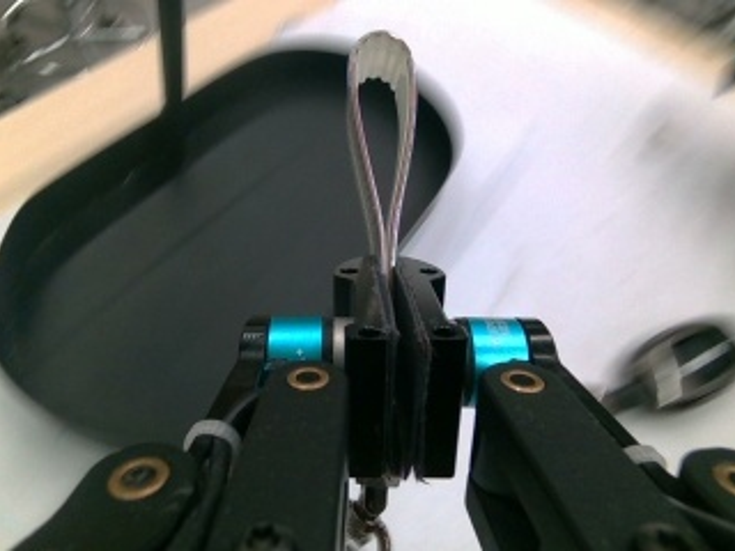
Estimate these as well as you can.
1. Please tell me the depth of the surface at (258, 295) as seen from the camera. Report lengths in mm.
261
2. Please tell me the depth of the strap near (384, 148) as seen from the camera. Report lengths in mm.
344
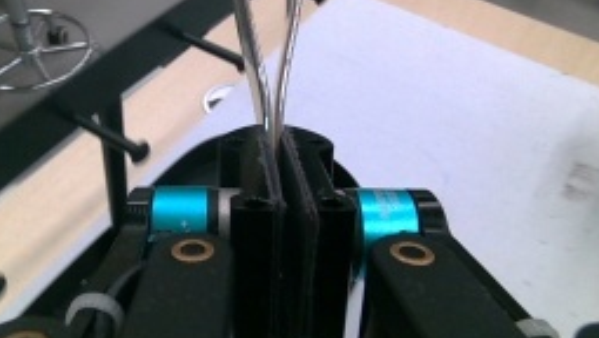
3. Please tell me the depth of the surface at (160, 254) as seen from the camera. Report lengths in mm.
70
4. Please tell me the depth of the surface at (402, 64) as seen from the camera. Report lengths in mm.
534
